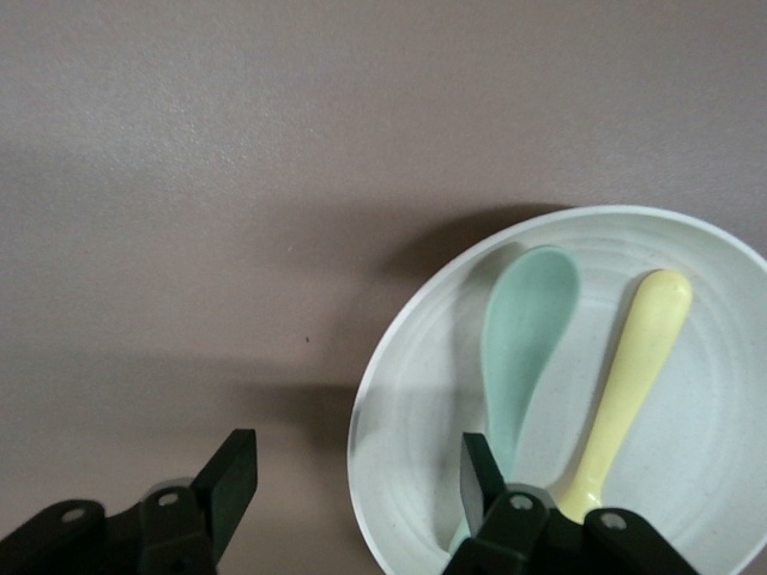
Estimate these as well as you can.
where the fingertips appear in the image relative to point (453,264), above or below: Below.
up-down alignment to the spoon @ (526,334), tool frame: 1.7 in up.
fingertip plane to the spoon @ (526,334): 1.3 in.
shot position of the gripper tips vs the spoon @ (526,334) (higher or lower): Lower.
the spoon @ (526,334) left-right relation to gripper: Right.
